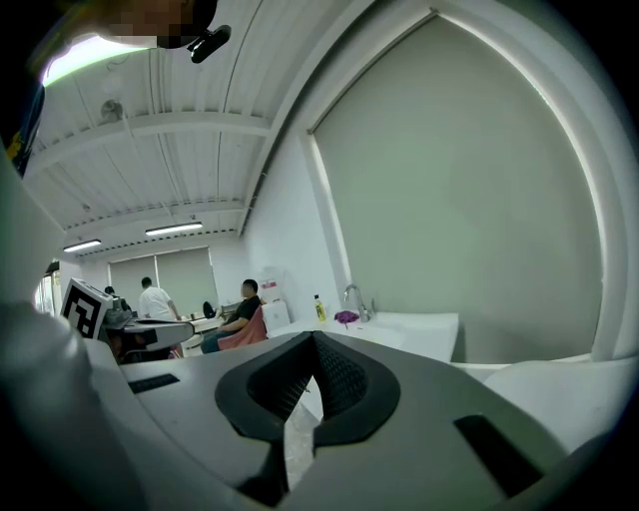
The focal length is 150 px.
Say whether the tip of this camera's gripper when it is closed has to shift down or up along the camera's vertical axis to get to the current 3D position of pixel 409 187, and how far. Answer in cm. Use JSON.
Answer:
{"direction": "up", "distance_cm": 44.3}

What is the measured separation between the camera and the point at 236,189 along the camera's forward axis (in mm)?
2467

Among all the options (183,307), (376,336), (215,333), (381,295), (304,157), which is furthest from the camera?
(183,307)

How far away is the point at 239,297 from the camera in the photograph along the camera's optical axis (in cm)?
406.2

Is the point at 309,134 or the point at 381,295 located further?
the point at 309,134

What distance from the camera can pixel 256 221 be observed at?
2.780 meters

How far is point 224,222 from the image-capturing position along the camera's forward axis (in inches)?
141.05

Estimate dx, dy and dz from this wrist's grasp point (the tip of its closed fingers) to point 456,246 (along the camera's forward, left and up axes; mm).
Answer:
(475, -680, 104)

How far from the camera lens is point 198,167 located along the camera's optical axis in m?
1.627

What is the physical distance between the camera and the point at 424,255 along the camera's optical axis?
719mm

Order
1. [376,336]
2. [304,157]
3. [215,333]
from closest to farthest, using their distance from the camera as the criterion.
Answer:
[376,336] → [304,157] → [215,333]

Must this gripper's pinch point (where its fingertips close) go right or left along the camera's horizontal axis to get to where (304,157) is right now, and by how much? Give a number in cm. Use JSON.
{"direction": "left", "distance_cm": 12.3}

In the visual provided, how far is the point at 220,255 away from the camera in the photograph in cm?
404.8

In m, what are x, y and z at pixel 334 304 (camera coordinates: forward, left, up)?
(1.196, -0.137, -0.396)

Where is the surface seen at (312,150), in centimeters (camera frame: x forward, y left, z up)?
(131.2, 6.1, 105.2)

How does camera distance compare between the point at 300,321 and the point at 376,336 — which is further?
the point at 300,321

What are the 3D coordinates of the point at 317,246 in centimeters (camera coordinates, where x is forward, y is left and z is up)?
(127.3, 1.0, 8.9)

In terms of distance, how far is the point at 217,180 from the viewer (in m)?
2.056

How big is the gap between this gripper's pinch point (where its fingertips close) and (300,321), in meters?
1.155

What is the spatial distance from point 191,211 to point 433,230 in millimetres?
3567

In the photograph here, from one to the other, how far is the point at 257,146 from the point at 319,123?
95.9cm

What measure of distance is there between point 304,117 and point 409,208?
1336 mm

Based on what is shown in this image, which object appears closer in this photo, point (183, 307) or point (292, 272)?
point (292, 272)

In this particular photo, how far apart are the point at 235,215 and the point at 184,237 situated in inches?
76.80

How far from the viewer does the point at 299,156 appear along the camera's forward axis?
1300 mm

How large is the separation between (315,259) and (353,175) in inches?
30.00

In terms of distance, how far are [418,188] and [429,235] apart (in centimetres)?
26.2
